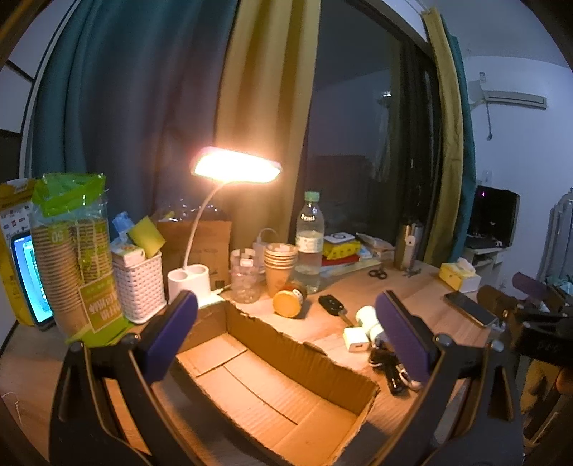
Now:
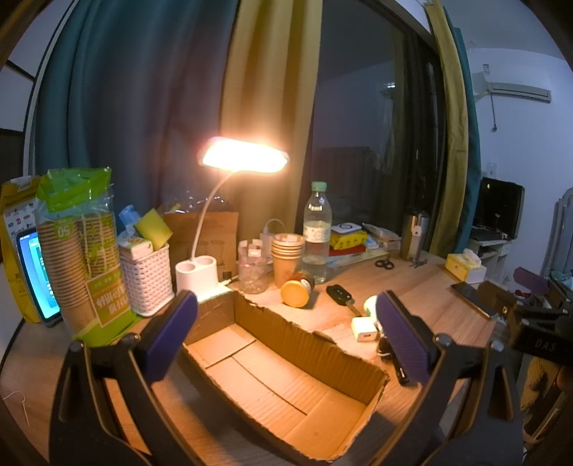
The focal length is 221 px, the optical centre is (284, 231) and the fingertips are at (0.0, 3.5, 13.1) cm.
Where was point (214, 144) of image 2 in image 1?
[208, 154]
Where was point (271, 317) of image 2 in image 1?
[263, 327]
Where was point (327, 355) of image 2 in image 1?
[318, 365]
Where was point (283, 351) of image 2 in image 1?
[273, 361]
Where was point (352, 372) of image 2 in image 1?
[343, 382]
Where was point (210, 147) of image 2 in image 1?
[204, 156]
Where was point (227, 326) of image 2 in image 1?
[219, 335]
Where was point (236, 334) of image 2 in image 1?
[228, 344]
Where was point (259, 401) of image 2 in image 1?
[249, 410]
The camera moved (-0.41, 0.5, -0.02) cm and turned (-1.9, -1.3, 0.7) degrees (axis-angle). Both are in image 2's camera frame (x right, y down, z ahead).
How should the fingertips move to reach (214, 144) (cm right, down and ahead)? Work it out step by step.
Same point in image 1: (208, 154)
Lens distortion: small
Without the rotation = (208, 154) rotated by (1.9, 1.3, -0.7) degrees = (212, 147)
Disparity in y = 147 - 144 = 3 px, too small to triangulate
Depth ~ 22.9 cm
Right of the camera ~ -8.0 cm
Down from the camera ~ -10.0 cm
From the fingertips = (right, down, depth) - fingertips = (-8.0, -10.0, 22.9) - (0.0, 3.5, 13.1) = (-8.0, -13.5, 9.8) cm
If I closed now, would that point be between the fingertips? no
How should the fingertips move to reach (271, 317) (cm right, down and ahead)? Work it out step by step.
Same point in image 1: (263, 327)
Lens distortion: small
Without the rotation = (263, 327) rotated by (1.9, 1.3, -0.7) degrees = (269, 318)
Disparity in x = 269 - 271 = -2 px, too small to triangulate
Depth ~ 28.8 cm
Right of the camera ~ -1.7 cm
Down from the camera ~ 11.8 cm
From the fingertips = (right, down, depth) - fingertips = (-1.7, 11.8, 28.8) - (0.0, 3.5, 13.1) = (-1.7, 8.3, 15.7) cm
If I closed now, would that point be between the fingertips? no
